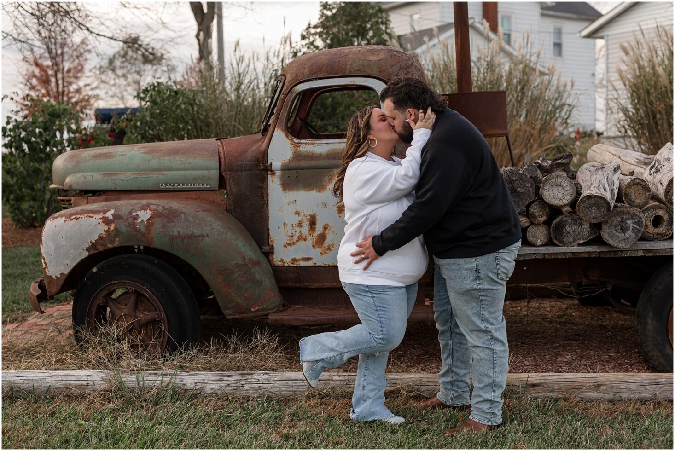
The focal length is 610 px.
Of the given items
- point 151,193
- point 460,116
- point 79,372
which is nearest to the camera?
point 460,116

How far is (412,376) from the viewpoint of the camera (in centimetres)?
357

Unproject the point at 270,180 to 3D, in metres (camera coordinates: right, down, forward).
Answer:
(-0.45, -0.30, 4.11)

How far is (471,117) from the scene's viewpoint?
4.06m

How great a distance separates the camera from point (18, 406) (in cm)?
346

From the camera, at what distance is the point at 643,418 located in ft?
10.7

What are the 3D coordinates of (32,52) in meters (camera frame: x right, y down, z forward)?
(-4.83, -2.74, 9.71)

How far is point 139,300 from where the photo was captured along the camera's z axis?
409 cm

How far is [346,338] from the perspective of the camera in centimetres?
310

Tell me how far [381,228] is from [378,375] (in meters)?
0.81

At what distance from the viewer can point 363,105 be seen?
796cm

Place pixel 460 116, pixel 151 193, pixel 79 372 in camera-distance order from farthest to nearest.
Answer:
pixel 151 193, pixel 79 372, pixel 460 116

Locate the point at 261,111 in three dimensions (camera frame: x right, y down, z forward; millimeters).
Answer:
(-989, -1494, 7992)

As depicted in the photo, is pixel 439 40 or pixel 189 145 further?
pixel 439 40

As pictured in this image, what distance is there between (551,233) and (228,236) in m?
2.04

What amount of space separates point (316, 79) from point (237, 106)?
4.07 metres

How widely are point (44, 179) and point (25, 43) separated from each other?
2.09 meters

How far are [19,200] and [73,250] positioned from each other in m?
7.06

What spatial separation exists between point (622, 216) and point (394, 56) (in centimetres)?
174

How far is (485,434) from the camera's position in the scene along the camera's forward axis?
3.03 m

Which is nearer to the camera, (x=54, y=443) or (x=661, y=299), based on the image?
(x=54, y=443)

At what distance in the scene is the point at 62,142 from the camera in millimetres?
9336

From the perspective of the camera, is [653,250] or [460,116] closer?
[460,116]
